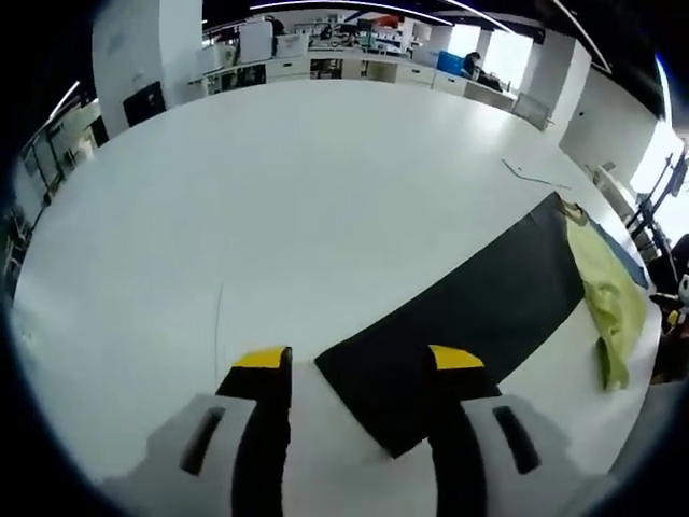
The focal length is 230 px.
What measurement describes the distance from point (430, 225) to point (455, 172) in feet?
0.43

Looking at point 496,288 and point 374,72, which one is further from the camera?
point 374,72

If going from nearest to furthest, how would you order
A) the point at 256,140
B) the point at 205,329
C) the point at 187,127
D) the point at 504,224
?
the point at 205,329 < the point at 504,224 < the point at 256,140 < the point at 187,127

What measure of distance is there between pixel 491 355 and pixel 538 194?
0.34m

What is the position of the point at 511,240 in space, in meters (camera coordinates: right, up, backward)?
(0.179, 0.013, -0.216)

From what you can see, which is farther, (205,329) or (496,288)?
(496,288)

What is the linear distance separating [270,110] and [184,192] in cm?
27.9

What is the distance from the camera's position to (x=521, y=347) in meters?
0.14

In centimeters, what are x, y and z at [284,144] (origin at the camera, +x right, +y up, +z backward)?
(-10.1, 15.3, -28.8)

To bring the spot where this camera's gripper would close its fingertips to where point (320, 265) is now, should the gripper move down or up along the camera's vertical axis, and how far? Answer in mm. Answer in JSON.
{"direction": "up", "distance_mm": 40}

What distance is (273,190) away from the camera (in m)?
0.23

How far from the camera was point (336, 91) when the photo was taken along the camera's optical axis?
0.50m

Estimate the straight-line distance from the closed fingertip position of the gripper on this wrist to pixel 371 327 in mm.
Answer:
28

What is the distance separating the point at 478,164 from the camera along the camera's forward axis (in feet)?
1.05

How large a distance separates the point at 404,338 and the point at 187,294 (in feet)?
0.56

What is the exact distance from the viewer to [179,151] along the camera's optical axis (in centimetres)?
28.3

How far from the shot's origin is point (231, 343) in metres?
0.13

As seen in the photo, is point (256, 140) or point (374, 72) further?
point (374, 72)

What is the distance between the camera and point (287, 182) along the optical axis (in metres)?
0.23

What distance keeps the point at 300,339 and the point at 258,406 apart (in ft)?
0.26

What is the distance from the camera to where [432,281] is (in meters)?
0.18

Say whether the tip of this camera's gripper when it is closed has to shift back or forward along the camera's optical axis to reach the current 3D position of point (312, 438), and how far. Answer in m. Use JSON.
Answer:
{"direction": "back", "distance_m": 0.024}

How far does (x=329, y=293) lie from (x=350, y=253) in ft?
0.13

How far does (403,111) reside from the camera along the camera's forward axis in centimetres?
42.8

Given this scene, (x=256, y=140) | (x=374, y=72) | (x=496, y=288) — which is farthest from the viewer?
(x=374, y=72)

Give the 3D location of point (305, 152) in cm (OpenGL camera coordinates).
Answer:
(-6.7, 13.3, -27.6)

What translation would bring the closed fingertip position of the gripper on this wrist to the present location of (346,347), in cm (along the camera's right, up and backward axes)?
(-0.4, -1.1, -1.4)
